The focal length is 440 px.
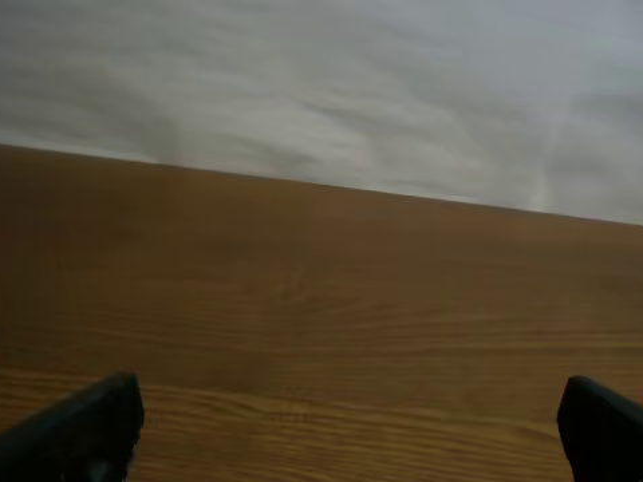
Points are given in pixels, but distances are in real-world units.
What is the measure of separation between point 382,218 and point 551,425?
32.1cm

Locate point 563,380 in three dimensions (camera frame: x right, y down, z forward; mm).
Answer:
(196, 114, 340)

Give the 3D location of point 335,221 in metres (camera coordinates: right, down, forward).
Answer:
(0.018, -0.024, 0.546)

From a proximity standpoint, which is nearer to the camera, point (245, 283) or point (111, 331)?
point (111, 331)

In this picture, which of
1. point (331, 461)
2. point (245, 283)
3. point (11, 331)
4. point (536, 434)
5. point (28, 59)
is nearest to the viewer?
point (331, 461)

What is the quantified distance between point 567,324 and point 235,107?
0.486 m

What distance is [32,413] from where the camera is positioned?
0.286m

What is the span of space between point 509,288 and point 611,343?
104 millimetres

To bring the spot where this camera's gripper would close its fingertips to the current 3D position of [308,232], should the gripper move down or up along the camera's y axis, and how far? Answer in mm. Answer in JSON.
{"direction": "up", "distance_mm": 46}

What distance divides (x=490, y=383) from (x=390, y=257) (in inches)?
7.37

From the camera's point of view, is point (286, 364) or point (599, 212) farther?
point (599, 212)

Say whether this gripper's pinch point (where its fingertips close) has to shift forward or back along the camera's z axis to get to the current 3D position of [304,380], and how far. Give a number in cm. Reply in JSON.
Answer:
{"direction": "forward", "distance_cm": 22.7}

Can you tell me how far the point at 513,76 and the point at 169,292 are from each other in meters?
0.487

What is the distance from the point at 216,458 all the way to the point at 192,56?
1.634 feet

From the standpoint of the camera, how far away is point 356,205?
0.596 meters

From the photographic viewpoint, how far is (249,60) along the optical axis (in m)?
0.573

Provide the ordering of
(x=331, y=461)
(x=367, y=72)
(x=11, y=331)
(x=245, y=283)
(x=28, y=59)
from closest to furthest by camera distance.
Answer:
(x=331, y=461) < (x=11, y=331) < (x=245, y=283) < (x=367, y=72) < (x=28, y=59)

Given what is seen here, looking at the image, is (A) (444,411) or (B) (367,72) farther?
(B) (367,72)

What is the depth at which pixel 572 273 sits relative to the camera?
0.485 metres

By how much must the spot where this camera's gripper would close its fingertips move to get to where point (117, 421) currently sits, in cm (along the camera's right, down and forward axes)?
(-4.8, 0.1, -0.5)

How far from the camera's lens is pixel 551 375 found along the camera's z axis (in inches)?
13.50

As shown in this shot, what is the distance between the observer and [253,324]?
0.372 meters

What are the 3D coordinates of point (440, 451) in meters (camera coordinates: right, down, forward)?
(0.078, 0.138, 0.279)

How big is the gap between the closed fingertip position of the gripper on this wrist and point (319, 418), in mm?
216

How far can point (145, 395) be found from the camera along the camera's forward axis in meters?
0.302

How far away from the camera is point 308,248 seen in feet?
1.600

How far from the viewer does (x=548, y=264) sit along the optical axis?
498 millimetres
